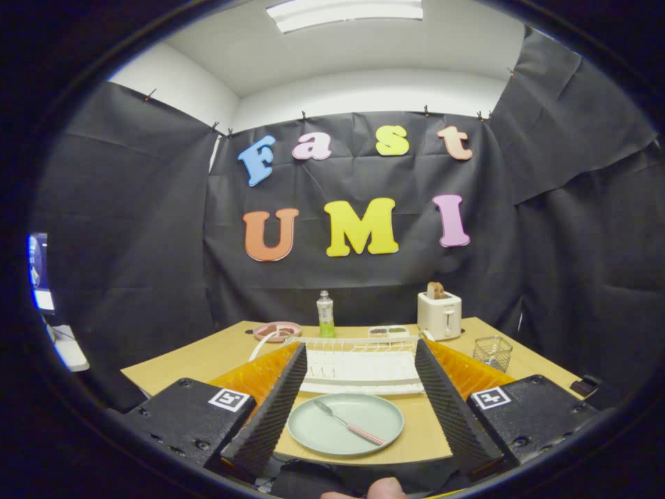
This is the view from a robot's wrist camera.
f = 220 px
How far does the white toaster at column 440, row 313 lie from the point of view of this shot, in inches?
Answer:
The depth is 25.6 inches.
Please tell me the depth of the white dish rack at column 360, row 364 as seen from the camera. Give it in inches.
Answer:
It's 20.7 inches away.
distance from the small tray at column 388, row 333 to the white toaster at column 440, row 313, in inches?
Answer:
I'd say 9.2 inches.
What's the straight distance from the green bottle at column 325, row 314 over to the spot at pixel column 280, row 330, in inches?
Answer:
My estimate is 9.1 inches.
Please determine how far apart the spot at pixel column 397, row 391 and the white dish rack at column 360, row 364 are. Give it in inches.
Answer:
About 7.6 inches.
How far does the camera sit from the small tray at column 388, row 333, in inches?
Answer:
30.9 inches from the camera.
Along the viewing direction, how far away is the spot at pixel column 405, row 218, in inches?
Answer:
I'd say 42.1 inches.
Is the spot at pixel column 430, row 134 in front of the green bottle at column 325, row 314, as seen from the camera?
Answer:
no
